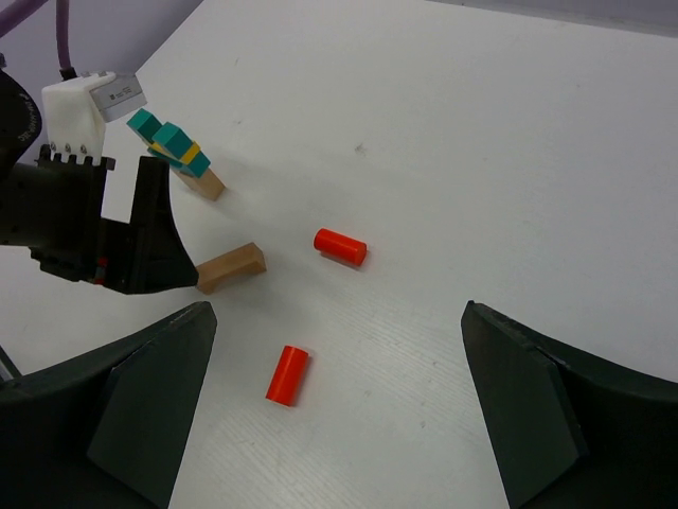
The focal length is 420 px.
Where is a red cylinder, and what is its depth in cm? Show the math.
Location: (350, 249)
Edge pixels: (316, 236), (365, 256)
Span in pixels = sqrt((365 - 316)**2 + (256 - 236)**2) = 53 px
Actual span ~ 5.3 cm
Depth = focal length * actual span / span in pixels = 420 * 5.3 / 53 = 42.0 cm
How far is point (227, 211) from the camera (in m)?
0.51
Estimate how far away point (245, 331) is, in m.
0.42
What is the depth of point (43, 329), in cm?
50.9
